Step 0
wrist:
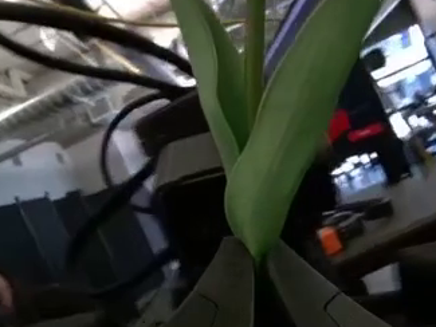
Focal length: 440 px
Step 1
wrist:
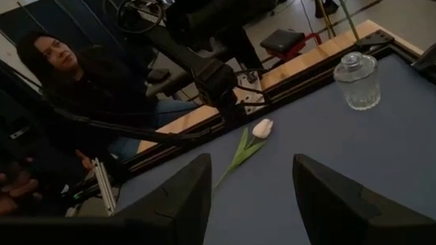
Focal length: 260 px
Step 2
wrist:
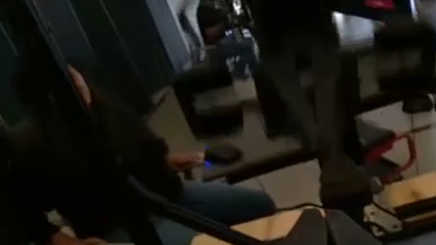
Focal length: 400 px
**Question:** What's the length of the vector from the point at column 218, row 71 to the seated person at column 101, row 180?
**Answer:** about 428 mm

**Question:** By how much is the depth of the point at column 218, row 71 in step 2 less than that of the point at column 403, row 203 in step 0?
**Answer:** 718 mm

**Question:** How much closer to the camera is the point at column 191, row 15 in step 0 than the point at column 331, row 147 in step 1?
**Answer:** 320 mm

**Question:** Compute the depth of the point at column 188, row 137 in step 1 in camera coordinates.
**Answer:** about 648 mm

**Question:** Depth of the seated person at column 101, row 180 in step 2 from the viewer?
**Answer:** about 666 mm

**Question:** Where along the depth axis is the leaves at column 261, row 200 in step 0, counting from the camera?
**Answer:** about 96 mm

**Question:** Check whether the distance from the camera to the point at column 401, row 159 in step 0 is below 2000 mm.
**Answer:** yes

